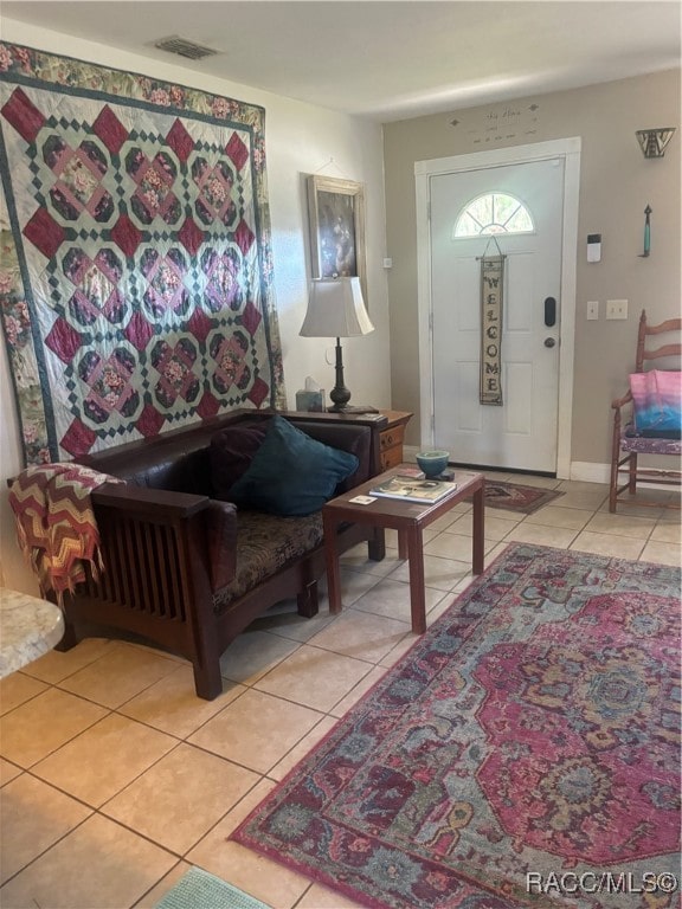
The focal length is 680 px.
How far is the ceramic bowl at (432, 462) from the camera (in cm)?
299.4
